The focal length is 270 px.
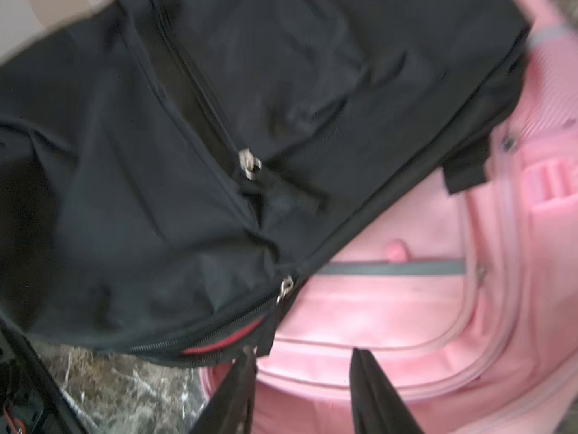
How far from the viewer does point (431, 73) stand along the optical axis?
181 millimetres

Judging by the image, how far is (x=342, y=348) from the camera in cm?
19.6

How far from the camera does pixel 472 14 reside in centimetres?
18.0

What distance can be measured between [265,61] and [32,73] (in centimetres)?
20.4

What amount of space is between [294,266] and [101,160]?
18.5 cm

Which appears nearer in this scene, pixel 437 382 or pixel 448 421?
pixel 448 421

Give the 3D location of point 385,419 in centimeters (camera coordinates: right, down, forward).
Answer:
(2.4, 4.6, 6.3)

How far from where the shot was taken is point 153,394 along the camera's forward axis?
1.020ft

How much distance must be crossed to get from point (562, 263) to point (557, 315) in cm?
3.2

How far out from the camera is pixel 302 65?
21.2 centimetres

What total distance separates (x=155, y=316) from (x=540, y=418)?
0.792 ft

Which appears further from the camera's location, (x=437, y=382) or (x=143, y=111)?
(x=143, y=111)

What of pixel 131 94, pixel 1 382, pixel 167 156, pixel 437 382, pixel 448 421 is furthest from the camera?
pixel 1 382

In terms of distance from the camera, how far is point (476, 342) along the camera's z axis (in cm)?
16.5

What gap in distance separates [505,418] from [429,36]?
228mm

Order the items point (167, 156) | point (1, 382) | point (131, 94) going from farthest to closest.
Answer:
point (1, 382)
point (131, 94)
point (167, 156)

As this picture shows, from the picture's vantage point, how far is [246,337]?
20.0 cm

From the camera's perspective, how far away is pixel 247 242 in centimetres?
19.5

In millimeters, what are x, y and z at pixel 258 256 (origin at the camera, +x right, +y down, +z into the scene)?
(-21, 26, 190)

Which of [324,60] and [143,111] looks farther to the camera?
[143,111]

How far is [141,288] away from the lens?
0.21 meters

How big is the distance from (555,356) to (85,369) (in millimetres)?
490

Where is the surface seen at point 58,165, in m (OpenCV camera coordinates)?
(-0.192, -0.040, 0.232)
